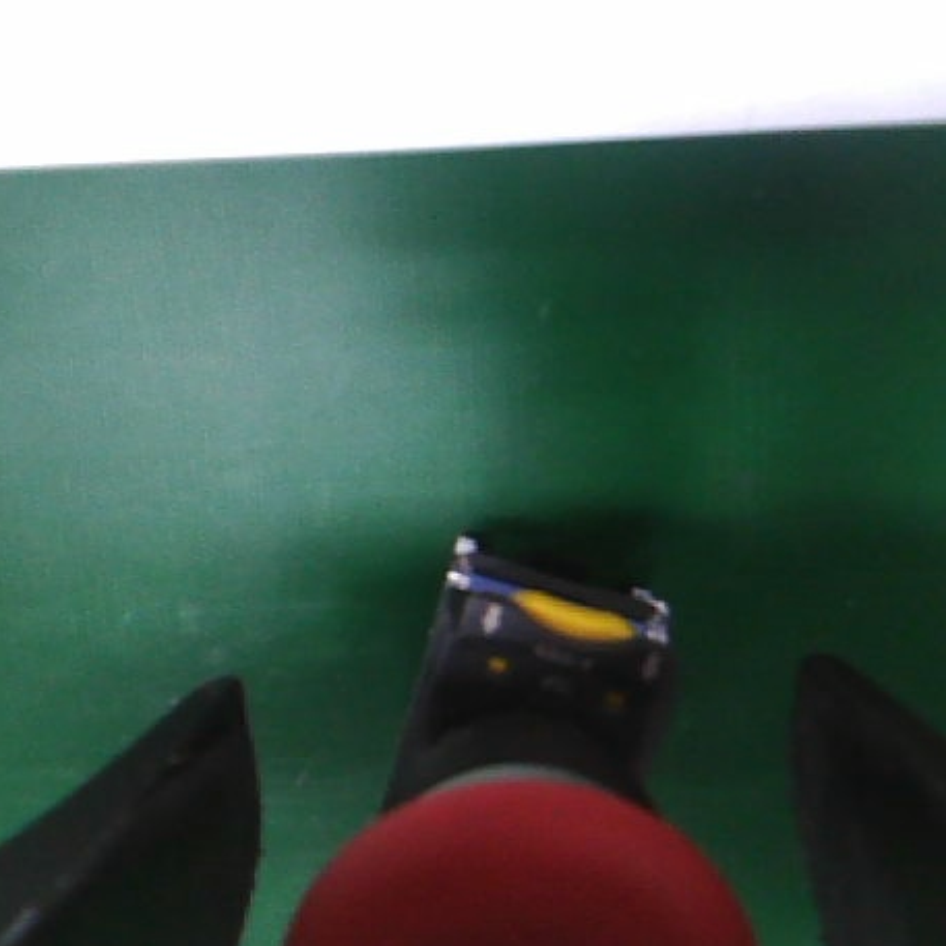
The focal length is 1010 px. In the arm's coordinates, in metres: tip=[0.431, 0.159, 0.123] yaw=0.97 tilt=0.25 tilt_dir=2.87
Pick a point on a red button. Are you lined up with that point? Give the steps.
Red button: pixel (526, 907)
Where the gripper would land: (533, 746)
Gap right in the picture ≈ 0.002 m
Gap up in the picture ≈ 0.003 m
Picture right, in the arm's axes = (cos(yaw), sin(yaw)) = (cos(0.97), sin(0.97)) = (0.565, 0.825)
Picture up, in the arm's axes = (-sin(yaw), cos(yaw)) = (-0.825, 0.565)
Move = gap right · picture right + gap up · picture up = 0.002 · (0.565, 0.825) + 0.003 · (-0.825, 0.565) = (-0.001, 0.003) m
Target = tip + move = (0.431, 0.159) + (-0.001, 0.003) = (0.430, 0.162) m
Length of the move = √((-0.001)² + 0.003²) = 0.003 m
Lined up (within 0.02 m)? 0.003 < 0.02, so yes
